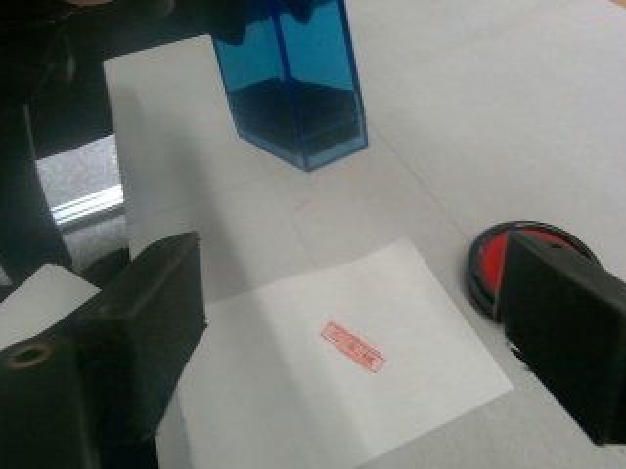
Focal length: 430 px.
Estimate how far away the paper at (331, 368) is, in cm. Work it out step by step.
True span ≈ 15.1 cm
Endpoints: (184, 418), (466, 324)
Span in pixels = √((466 − 184)² + (418 − 324)²) = 297 px
Distance = focal length × true span / span in pixels = 430 × 15.1 / 297 = 21.9 cm
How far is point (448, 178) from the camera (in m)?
0.29
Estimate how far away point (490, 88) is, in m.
0.35
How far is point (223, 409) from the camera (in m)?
0.21
